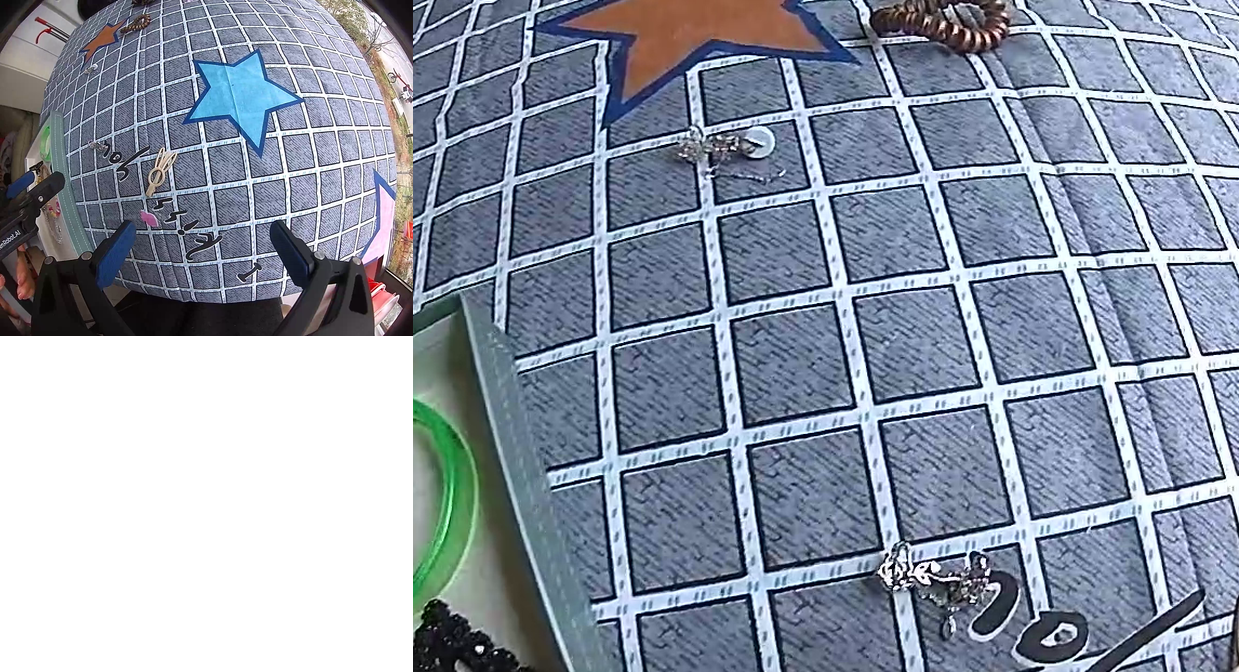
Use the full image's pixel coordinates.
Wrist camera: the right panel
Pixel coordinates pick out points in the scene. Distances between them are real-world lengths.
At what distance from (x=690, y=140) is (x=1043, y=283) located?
0.14 meters

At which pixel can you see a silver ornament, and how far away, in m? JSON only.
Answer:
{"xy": [933, 580], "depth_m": 0.179}

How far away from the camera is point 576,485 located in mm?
196

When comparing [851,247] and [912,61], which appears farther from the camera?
[912,61]

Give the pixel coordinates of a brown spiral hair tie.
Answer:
[945,17]

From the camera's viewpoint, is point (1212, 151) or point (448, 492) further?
point (1212, 151)

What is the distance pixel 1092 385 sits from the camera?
20.8 centimetres

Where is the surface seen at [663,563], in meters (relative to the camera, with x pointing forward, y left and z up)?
(0.184, 0.048, -0.065)

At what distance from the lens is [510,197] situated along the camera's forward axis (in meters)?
0.25

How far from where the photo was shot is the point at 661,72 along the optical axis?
281mm

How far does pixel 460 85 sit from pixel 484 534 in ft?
0.77

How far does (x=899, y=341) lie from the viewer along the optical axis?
0.22 metres

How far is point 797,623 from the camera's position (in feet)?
0.58

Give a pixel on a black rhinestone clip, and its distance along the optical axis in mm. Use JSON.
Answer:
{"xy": [468, 671], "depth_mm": 160}

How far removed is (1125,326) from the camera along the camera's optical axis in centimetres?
21.9

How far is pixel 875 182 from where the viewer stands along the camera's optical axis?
24.6 cm

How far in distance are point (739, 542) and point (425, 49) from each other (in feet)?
1.09

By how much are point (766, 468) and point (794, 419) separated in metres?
0.02

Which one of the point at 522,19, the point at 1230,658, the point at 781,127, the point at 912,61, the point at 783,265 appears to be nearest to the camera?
the point at 1230,658

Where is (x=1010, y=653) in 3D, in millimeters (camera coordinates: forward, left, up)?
(171, -55, -89)
